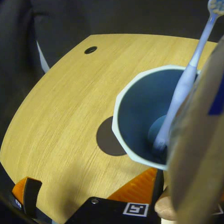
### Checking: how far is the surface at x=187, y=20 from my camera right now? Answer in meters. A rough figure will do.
0.30

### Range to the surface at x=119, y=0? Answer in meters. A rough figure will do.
0.34

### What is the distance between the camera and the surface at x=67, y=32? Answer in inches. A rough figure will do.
22

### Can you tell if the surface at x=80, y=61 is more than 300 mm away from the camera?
yes

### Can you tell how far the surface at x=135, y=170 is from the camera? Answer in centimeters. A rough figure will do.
21

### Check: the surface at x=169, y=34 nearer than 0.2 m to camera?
no

